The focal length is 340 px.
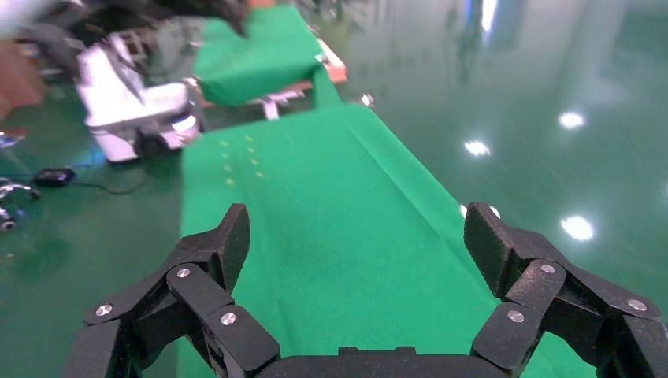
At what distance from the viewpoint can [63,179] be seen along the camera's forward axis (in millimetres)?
1718

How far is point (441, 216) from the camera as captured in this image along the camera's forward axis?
2.223 feet

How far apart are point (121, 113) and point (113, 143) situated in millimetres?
163

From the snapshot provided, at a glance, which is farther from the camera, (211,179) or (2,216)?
(2,216)

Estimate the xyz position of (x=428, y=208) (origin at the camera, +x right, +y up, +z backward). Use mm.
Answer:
(188, -31, -698)

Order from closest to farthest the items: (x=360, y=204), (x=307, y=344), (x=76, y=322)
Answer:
(x=307, y=344) < (x=360, y=204) < (x=76, y=322)

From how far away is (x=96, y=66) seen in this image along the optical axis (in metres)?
1.64

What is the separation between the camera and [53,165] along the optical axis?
6.210 ft

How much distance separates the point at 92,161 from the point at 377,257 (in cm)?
193.4

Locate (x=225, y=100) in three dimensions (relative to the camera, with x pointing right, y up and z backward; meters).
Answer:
(-0.446, 0.374, -1.384)

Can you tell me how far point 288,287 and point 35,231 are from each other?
5.108 ft

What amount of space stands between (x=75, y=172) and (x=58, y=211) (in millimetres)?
319

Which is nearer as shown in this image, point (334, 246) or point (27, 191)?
point (334, 246)

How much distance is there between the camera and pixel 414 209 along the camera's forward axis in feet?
2.28

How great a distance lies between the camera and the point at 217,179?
84.1 centimetres

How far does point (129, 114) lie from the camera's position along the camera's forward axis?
1780mm

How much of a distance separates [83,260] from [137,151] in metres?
0.68

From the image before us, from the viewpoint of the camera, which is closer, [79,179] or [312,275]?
[312,275]

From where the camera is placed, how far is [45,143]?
209.7cm

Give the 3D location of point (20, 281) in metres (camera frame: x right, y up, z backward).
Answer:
(-1.213, -0.341, -1.309)

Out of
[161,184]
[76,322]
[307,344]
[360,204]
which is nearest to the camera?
[307,344]

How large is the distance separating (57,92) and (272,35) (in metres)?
2.18

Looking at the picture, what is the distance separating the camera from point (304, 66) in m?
1.43
